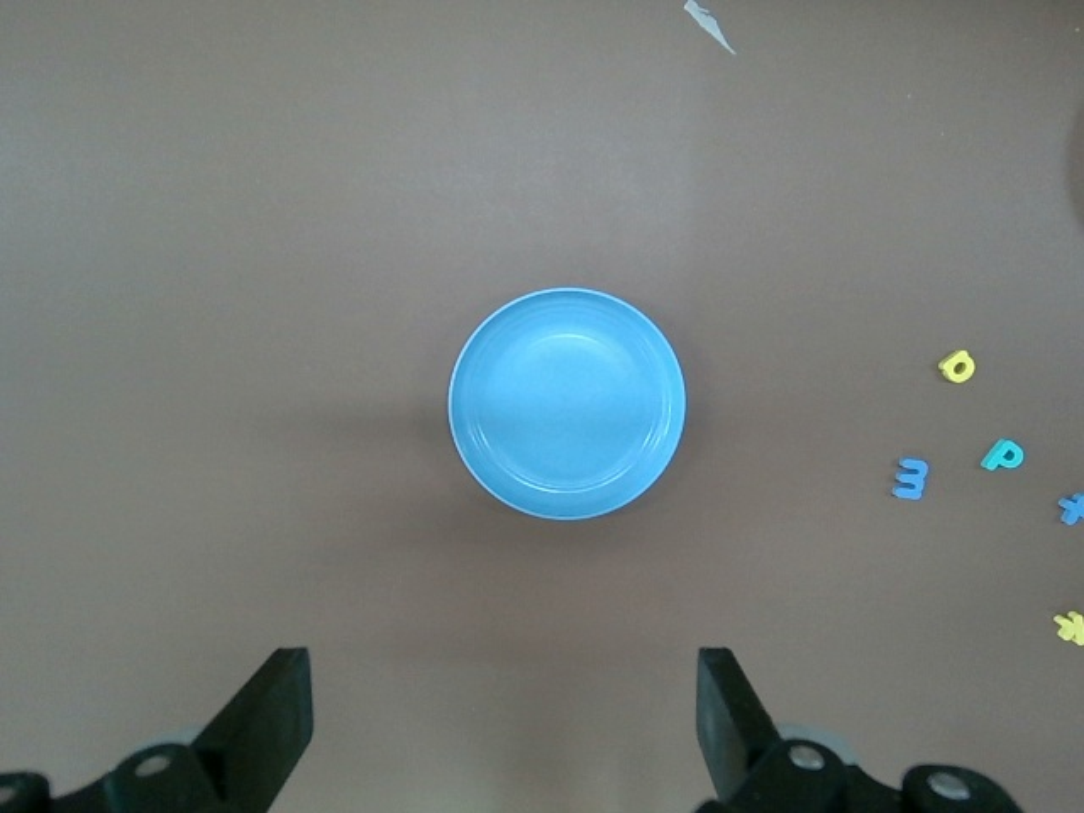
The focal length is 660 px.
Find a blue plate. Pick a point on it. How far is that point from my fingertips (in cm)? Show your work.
Where the fingertips would meet: pixel (506, 662), depth ~ 16.4 cm
Blue plate: pixel (566, 393), depth ~ 56.2 cm
Ahead = object depth - fingertip depth = 56.2 - 16.4 = 39.8 cm
Right of the fingertips ~ 2.7 cm
Down from the fingertips ~ -7.9 cm
Distance = sqrt(ahead**2 + right**2 + down**2) = sqrt(39.8**2 + 2.7**2 + (-7.9)**2) = 40.7 cm
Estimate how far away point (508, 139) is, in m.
0.525
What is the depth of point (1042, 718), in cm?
64.4
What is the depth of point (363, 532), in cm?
58.8
